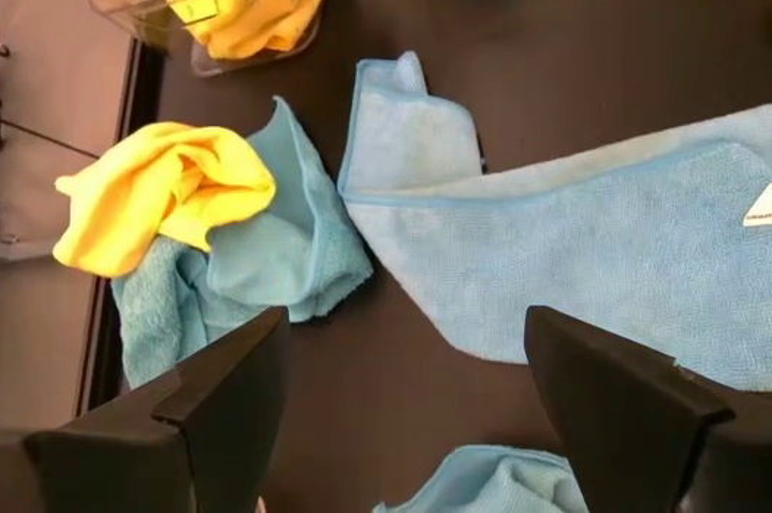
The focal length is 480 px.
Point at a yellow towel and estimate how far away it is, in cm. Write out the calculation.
Pixel: (179, 182)
Edges: (59, 260), (248, 144)
Apparent size = √((248 − 59)² + (260 − 144)²) = 222 px
Actual size ≈ 16.6 cm
Depth = focal length × actual size / apparent size = 480 × 16.6 / 222 = 35.9 cm
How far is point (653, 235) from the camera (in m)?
0.250
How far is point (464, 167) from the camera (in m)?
0.299
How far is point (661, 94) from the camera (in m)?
0.278
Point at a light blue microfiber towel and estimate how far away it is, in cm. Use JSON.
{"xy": [601, 233], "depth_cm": 25.9}
